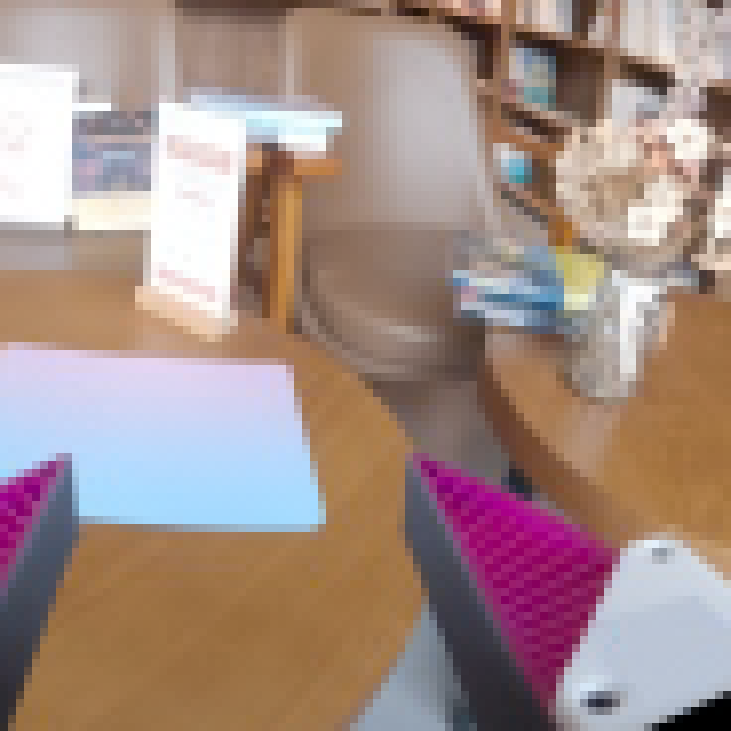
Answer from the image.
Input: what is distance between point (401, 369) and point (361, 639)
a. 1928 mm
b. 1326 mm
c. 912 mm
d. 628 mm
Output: d
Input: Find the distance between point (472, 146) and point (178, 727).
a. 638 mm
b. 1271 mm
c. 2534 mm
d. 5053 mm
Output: b
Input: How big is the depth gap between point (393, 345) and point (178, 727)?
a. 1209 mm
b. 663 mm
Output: b
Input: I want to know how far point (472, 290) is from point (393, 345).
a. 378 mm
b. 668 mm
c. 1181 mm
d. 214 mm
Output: d
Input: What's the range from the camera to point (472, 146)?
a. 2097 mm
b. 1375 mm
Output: b
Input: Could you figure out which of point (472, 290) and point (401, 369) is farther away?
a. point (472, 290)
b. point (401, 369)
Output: b
